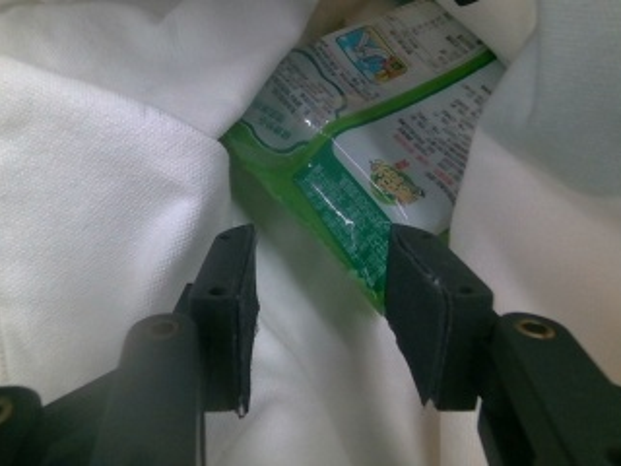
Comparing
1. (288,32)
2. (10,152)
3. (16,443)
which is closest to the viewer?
(16,443)

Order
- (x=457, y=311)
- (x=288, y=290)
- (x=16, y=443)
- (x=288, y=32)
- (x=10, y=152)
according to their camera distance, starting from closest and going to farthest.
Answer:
(x=16, y=443), (x=457, y=311), (x=10, y=152), (x=288, y=290), (x=288, y=32)

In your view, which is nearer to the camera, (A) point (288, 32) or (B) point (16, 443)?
(B) point (16, 443)

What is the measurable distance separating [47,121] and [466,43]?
0.531ft

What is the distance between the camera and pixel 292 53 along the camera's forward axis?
0.537ft

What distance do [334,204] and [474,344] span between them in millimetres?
77

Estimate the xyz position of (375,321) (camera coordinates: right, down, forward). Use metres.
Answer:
(0.020, 0.027, 0.131)

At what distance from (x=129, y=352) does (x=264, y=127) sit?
109 millimetres

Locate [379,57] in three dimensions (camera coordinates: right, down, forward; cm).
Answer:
(2.7, -7.1, 17.1)

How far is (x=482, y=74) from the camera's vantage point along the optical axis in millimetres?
174

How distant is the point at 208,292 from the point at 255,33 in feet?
0.371

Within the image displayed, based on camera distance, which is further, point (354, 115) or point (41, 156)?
point (354, 115)

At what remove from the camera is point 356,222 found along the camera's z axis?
13.6 centimetres

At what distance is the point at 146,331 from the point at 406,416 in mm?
87

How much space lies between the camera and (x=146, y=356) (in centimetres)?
6.0

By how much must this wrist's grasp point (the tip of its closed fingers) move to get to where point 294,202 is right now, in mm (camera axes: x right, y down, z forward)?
(-7, -16, 26)

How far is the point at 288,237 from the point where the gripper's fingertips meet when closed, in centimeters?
3.1

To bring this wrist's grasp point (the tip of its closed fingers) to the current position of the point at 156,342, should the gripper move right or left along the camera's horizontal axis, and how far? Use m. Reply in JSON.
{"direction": "left", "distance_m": 0.025}

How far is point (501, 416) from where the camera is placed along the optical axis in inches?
2.53

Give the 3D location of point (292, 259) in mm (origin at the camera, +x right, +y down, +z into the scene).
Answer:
(-6, 9, 139)

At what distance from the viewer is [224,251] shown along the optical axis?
0.277 feet

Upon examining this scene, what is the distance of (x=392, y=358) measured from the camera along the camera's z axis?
12.1cm

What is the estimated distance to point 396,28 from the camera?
0.179 metres

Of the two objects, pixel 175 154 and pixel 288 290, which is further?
pixel 288 290

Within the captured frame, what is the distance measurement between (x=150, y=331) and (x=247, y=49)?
11.3cm

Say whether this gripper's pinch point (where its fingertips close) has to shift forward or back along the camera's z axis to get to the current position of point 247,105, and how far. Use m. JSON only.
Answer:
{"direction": "forward", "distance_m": 0.032}

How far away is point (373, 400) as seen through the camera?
12.6cm
